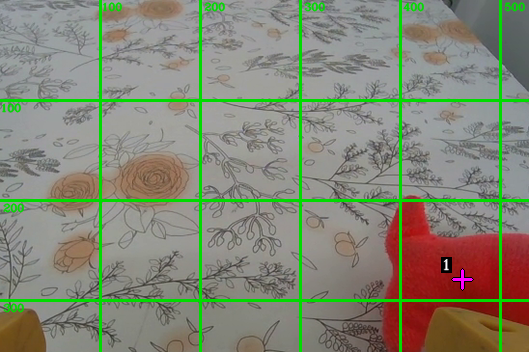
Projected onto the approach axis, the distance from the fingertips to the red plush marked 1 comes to 4 cm.
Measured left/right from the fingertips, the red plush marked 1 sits 8 cm right.
